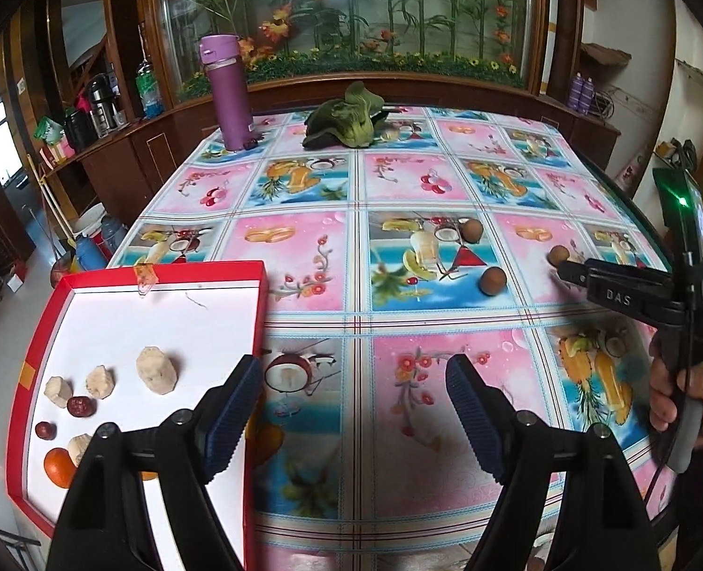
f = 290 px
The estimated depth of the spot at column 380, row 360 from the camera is 0.194 m.
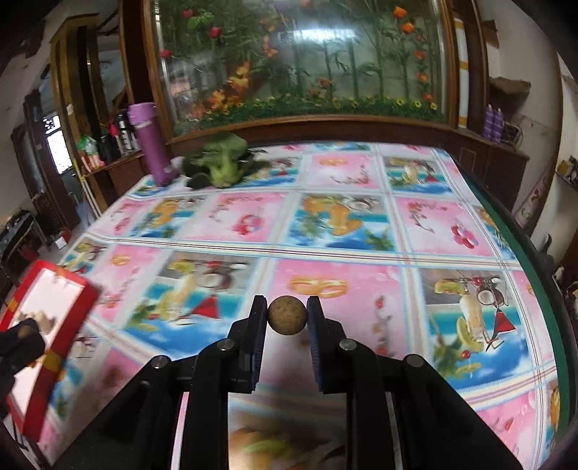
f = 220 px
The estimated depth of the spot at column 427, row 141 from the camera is 0.960 m.
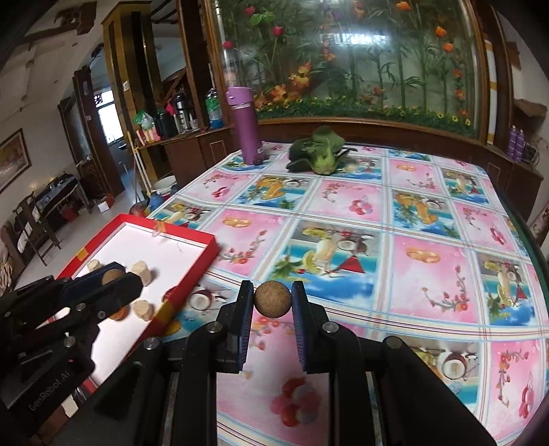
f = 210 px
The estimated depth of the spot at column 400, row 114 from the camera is 0.950 m.
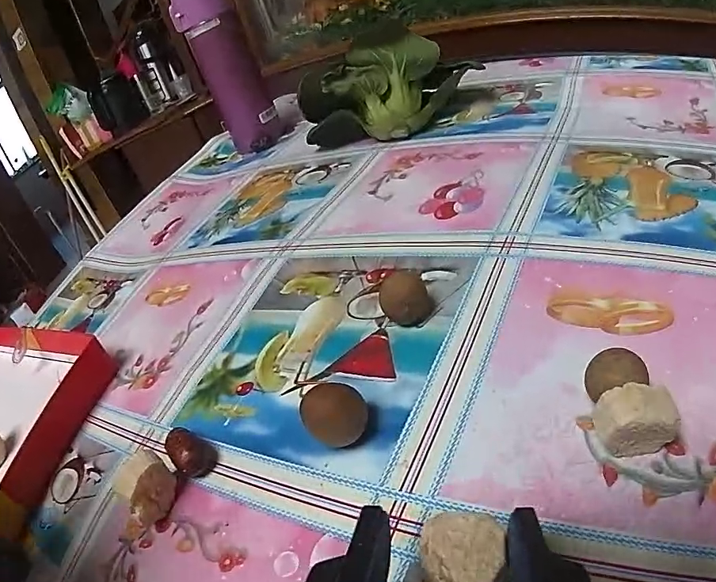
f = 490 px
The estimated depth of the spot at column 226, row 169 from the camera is 0.539 m.
